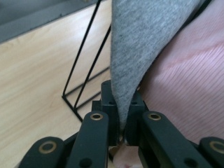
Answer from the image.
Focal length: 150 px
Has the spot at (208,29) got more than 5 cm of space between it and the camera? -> Yes.
